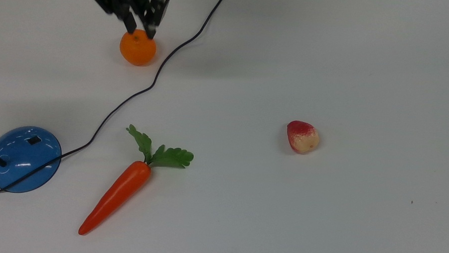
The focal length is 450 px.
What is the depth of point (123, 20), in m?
0.749
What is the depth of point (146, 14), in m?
0.737
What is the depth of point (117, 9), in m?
0.715
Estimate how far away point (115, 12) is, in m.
0.743
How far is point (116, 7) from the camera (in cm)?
71.2
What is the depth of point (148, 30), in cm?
75.7
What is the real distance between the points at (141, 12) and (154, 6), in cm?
3.1
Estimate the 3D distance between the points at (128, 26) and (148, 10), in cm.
5.2
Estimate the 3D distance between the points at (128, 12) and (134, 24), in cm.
3.3
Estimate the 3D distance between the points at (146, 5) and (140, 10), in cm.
1.9
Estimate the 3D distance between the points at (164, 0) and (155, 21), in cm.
4.8
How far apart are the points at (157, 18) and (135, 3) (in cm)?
4.1
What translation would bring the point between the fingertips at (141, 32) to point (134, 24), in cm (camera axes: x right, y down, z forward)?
-1.3, -1.3, -0.1
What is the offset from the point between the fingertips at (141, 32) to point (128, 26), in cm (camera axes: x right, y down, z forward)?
-1.7, -0.5, -2.1
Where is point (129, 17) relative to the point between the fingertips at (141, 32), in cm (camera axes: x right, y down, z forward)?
-1.4, -1.8, -2.4
